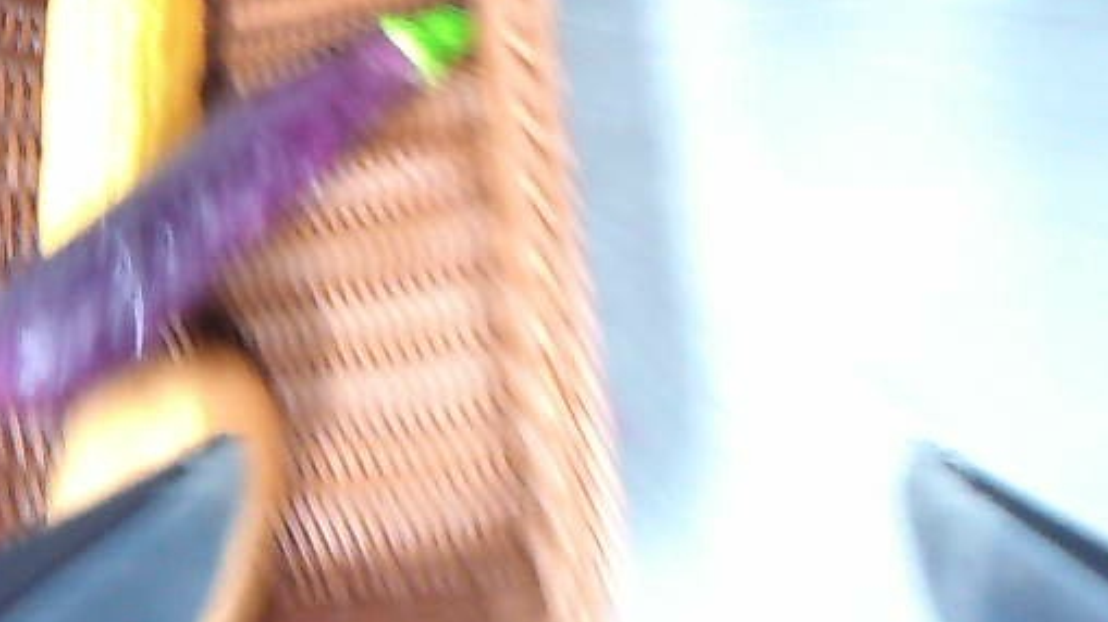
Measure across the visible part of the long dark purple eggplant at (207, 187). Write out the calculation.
Actual size ≈ 2.9 cm
Edges: (181, 153), (251, 244)
Size in the image = √((251 - 181)² + (244 - 153)²) = 115 px
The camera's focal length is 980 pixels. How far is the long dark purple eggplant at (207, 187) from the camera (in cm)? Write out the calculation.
Depth = focal length × actual size / size in the image = 980 × 2.9 / 115 = 24.7 cm
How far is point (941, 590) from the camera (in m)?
0.100
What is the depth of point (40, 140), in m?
0.299
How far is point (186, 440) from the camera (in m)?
0.266
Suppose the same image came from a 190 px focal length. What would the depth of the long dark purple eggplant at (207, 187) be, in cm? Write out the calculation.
Depth = focal length × actual size / size in the image = 190 × 2.9 / 115 = 4.8 cm
